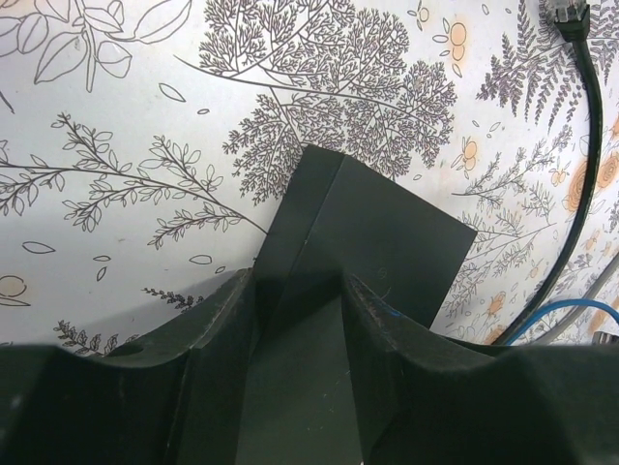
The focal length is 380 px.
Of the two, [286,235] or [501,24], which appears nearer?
[286,235]

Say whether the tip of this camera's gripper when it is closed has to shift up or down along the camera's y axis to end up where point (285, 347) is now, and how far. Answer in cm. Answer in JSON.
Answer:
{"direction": "down", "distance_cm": 2.5}

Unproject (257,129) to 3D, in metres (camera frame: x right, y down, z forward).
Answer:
(-0.016, -0.039, 0.138)

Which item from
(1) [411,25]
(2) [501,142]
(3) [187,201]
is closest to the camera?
(3) [187,201]

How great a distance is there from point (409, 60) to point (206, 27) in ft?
0.30

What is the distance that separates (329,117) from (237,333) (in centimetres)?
9.3

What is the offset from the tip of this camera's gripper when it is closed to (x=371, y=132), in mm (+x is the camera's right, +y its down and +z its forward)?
(32, -63, 17)

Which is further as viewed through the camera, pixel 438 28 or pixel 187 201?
pixel 438 28

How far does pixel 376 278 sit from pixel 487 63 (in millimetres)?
127

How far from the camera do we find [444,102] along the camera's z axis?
184 mm

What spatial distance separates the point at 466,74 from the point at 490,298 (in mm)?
163

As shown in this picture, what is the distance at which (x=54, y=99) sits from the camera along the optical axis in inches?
4.10

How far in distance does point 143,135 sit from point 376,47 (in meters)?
0.10

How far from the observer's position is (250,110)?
0.441 ft

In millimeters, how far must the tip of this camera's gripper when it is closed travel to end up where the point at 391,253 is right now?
42

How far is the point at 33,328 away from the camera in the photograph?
0.12m

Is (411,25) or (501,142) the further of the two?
(501,142)

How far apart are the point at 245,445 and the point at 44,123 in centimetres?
13.6

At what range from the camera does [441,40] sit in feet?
0.56

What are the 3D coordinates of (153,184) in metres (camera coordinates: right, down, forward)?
(-0.049, -0.017, 0.125)

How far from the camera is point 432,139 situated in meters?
0.19

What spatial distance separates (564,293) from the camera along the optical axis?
0.34 metres

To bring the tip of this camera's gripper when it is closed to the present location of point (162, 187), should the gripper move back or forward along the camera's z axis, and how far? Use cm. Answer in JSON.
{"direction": "back", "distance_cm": 2.2}

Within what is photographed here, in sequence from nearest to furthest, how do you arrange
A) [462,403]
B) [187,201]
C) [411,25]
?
1. [462,403]
2. [187,201]
3. [411,25]

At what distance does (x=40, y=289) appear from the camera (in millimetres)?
118

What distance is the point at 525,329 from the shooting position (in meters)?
0.32

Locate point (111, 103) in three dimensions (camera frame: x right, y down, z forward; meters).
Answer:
(-0.056, -0.039, 0.112)
